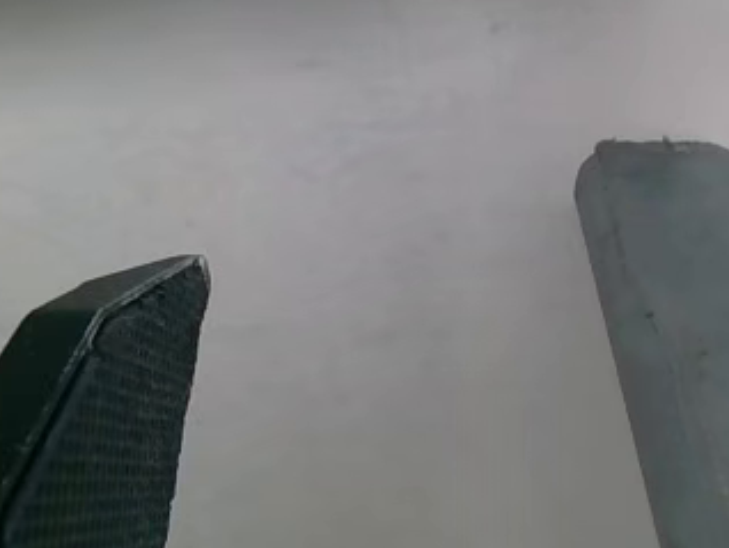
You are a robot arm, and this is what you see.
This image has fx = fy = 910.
what depth is point x=640, y=505 at
[cm] Spell it out.
=> Twenty-four centimetres
What distance separates point x=367, y=459 from the camera in cm? Spell it out.
=> Twenty-four centimetres
nearer the camera? point x=711, y=448 or point x=606, y=108
=> Point x=711, y=448
How far away from the viewer does point x=209, y=182 sit in cm? Spell it out.
=> Thirty centimetres
Camera distance of point x=649, y=310 in cm? Spell it out.
=> Twenty-five centimetres
